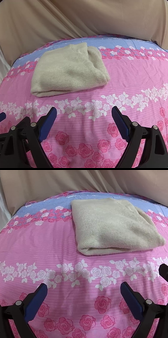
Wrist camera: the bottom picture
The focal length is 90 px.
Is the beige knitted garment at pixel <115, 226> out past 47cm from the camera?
no
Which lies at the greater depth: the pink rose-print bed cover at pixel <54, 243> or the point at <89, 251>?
the pink rose-print bed cover at pixel <54, 243>
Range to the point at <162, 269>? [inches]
4.0in
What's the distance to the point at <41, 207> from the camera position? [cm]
42.3cm
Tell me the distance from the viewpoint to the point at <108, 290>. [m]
0.193m
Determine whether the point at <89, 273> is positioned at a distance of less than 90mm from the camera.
no
